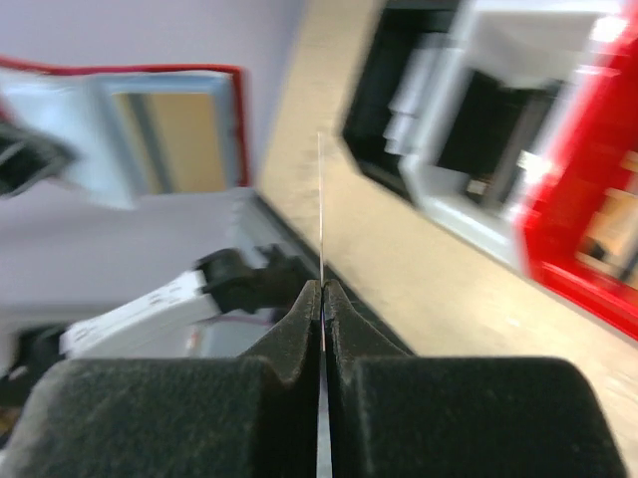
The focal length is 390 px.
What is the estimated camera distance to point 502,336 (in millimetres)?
340

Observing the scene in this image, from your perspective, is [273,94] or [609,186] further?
[273,94]

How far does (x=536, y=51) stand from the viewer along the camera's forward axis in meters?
0.31

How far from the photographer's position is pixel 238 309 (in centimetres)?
57.0

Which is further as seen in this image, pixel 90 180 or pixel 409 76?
pixel 409 76

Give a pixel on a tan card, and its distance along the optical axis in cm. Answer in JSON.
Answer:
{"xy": [187, 139], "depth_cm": 25.4}

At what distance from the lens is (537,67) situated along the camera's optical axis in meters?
0.31

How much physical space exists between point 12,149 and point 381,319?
1.238 ft

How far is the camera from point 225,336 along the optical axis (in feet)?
2.76

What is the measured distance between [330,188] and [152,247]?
1.476 feet

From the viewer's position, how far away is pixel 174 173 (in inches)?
10.82

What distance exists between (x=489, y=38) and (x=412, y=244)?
0.682ft

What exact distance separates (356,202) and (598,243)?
291mm

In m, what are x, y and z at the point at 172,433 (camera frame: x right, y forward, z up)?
(-0.012, 0.030, -0.015)

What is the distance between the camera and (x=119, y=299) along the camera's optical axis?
32.55 inches

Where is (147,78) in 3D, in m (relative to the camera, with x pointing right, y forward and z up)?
(-0.102, 0.221, 0.095)

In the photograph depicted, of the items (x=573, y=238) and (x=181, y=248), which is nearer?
(x=573, y=238)

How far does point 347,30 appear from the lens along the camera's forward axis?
0.55 meters
